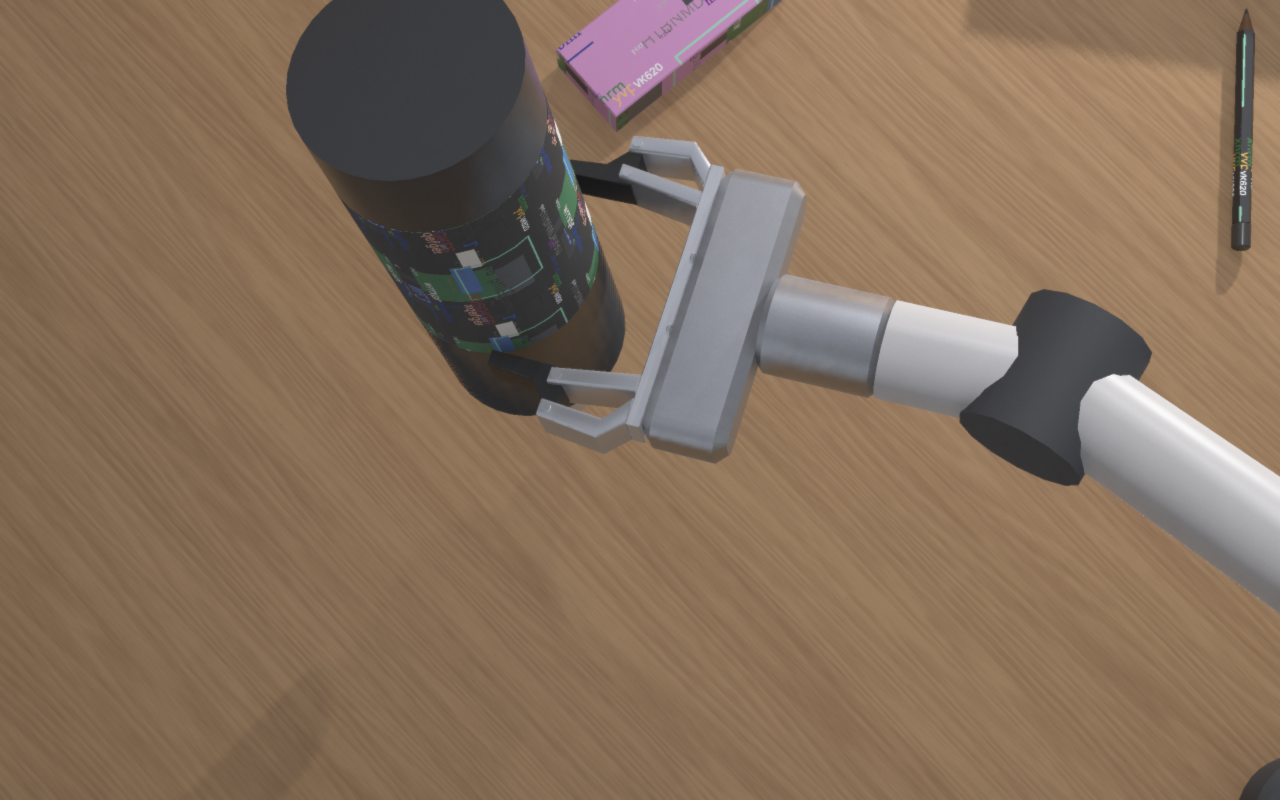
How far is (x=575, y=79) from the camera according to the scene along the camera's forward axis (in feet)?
3.208

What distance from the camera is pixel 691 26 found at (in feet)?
3.181

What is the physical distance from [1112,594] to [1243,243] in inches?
8.29

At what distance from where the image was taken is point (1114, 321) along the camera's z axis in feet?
2.220

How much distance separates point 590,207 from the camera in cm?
97.5

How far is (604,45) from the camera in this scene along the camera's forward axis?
0.968m

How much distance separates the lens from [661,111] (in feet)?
3.237

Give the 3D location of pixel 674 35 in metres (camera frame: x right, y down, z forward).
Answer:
(0.019, -0.205, 0.969)

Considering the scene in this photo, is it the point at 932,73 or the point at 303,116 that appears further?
the point at 932,73

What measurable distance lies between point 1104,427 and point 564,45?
43.0 cm

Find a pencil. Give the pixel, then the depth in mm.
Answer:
[1243, 136], 972 mm

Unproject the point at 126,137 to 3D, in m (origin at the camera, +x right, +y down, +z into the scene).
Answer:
(-0.294, -0.150, 0.985)

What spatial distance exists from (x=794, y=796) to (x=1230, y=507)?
349mm

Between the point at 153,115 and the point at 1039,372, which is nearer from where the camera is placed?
the point at 1039,372

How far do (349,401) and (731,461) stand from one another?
0.214 meters

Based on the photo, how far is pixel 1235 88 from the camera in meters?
0.982

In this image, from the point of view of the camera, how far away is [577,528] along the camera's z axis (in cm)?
94.0

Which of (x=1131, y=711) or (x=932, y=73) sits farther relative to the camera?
(x=932, y=73)
